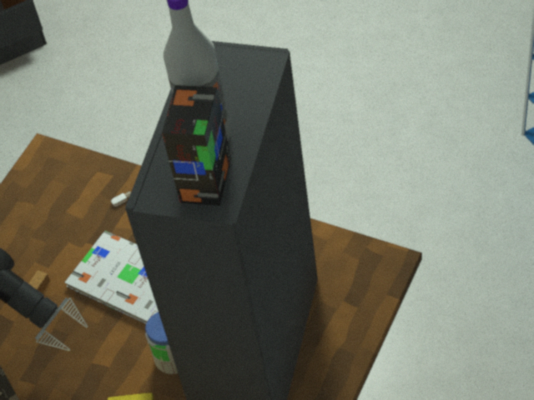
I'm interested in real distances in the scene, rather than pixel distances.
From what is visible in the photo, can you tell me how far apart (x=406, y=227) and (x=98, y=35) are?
4.291 feet

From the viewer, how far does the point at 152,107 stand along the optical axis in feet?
12.806

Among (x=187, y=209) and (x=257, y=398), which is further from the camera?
(x=257, y=398)

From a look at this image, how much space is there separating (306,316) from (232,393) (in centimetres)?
29.4

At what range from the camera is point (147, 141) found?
12.524 feet

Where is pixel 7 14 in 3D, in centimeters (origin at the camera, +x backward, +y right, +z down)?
(-384.0, -81.1, -58.1)

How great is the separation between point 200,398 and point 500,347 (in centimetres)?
119.5

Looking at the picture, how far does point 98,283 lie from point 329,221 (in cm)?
111.1

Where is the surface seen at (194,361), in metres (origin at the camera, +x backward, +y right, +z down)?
(-2.196, -0.129, 0.289)

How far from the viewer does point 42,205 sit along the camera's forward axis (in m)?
2.759

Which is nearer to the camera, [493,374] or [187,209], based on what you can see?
[187,209]

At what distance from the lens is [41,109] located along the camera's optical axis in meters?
3.946

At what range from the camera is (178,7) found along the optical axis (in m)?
1.695

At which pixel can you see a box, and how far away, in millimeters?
(197,144), 1733 millimeters

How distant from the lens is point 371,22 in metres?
4.035

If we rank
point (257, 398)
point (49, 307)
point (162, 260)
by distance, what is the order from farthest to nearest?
point (49, 307) → point (257, 398) → point (162, 260)

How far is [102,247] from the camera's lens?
2.650 meters

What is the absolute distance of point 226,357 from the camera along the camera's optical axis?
2.155 m
